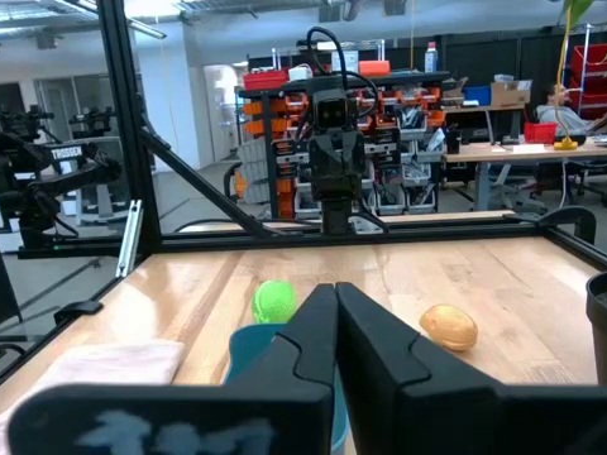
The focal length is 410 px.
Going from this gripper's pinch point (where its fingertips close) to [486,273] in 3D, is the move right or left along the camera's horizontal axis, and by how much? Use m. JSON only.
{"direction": "right", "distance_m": 0.259}

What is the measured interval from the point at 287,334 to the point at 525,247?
724 mm

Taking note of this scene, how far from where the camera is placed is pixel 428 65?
2.40 meters

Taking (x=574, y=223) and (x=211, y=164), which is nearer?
(x=574, y=223)

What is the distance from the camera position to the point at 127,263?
2.300 ft

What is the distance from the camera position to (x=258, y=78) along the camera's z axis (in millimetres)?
2602

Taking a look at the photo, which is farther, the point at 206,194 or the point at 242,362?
the point at 206,194

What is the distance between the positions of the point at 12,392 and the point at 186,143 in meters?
4.71

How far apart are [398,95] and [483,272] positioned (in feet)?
5.90

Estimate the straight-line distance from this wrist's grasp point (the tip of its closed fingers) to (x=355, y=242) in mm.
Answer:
658

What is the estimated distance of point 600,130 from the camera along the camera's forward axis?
7.663ft

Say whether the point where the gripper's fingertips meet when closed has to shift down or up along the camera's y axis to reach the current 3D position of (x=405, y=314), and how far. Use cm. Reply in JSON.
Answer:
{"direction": "down", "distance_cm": 8.7}

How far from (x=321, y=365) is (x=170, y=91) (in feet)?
17.03

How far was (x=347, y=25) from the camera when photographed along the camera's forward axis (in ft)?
14.29

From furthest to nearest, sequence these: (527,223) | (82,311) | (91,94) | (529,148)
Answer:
(91,94), (529,148), (527,223), (82,311)

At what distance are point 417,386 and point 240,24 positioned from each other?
5.16m

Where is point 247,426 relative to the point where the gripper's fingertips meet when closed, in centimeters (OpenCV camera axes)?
(-1.3, -0.2, -7.4)

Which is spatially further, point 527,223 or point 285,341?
point 527,223

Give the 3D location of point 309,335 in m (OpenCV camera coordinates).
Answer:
(0.001, 0.019, 0.073)

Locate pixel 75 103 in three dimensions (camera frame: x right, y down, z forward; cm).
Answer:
(-263.6, -143.6, 464.0)

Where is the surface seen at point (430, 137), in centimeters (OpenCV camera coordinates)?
(69.7, -49.7, 227.5)

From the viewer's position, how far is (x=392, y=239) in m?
0.76

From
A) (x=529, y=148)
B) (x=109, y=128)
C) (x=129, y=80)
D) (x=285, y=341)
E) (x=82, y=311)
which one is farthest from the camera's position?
(x=109, y=128)

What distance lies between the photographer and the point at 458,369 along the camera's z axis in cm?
6.2

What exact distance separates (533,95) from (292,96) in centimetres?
267.8

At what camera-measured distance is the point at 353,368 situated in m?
0.08

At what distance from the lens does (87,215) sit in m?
3.25
